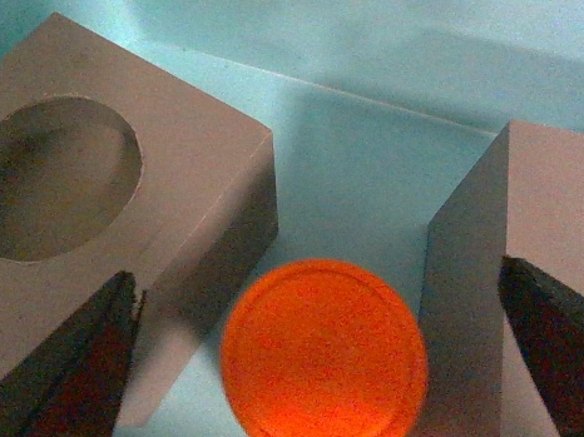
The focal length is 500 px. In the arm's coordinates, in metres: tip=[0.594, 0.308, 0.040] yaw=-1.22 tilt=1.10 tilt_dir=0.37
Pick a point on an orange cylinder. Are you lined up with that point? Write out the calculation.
Orange cylinder: pixel (323, 356)
Spot straight below the gripper: (291, 315)
Gap right in the image: about 0.008 m
Gap up in the image: about -0.010 m
Image right, in the arm's axes = (cos(yaw), sin(yaw)) = (cos(-1.22), sin(-1.22)) = (0.344, -0.939)
Image up, in the arm's axes = (-sin(yaw), cos(yaw)) = (0.939, 0.344)
Move = gap right * image right + gap up * image up = 0.008 * (0.344, -0.939) + (-0.010) * (0.939, 0.344) = (-0.007, -0.011) m
Target = tip + move = (0.594, 0.308) + (-0.007, -0.011) = (0.587, 0.297) m
Length of the move = sqrt((-0.007)^2 + (-0.011)^2) = 0.013 m
Lined up (within 0.02 m)? 0.013 < 0.02, so yes
